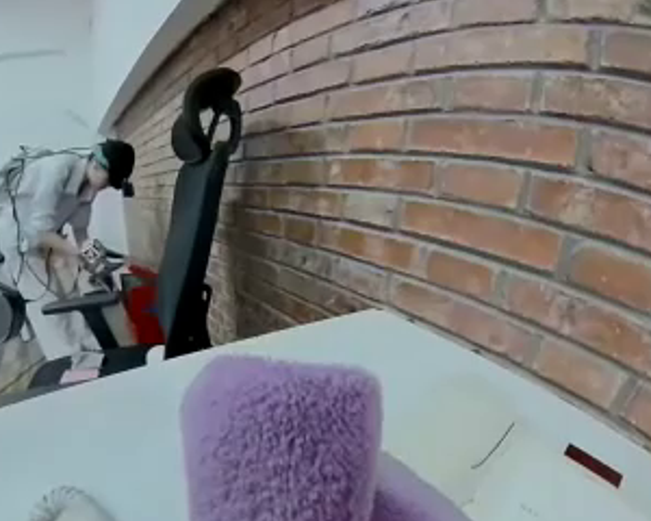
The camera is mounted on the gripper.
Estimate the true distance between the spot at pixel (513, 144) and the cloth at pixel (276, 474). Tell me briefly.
About 17.9 inches.
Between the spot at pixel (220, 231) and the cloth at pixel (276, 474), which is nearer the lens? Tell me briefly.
Should be the cloth at pixel (276, 474).
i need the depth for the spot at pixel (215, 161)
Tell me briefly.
20.2 inches or so.
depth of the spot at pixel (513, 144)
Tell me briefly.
Close to 15.4 inches.
